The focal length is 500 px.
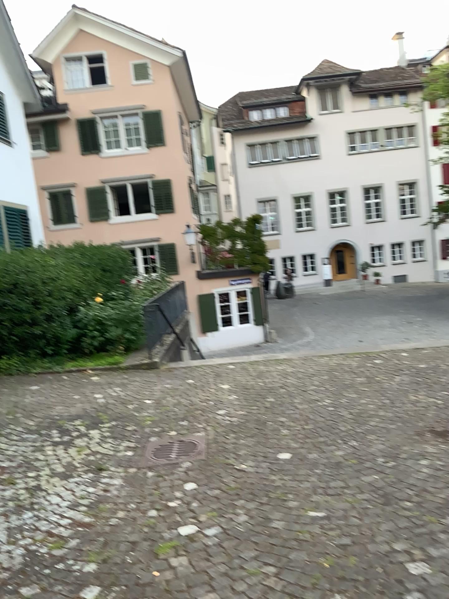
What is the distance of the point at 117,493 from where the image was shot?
3.70 meters

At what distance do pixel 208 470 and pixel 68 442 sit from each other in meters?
1.72

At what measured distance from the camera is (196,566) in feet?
8.81

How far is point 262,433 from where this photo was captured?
4680 millimetres

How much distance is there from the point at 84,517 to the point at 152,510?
459mm

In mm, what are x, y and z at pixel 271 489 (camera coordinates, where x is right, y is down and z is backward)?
(326, 1357, -3527)

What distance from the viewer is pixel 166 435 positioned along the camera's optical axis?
16.2ft

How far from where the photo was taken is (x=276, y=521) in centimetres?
306

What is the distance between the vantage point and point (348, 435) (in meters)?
4.41

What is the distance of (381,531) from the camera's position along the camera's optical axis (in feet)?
9.31

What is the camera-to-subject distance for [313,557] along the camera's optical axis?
2656 millimetres

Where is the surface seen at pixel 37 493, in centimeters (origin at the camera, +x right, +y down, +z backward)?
(-144, 150, -380)

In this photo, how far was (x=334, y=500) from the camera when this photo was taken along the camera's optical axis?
325cm

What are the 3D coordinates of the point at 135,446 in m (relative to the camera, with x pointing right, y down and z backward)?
(-0.85, 1.40, -4.68)
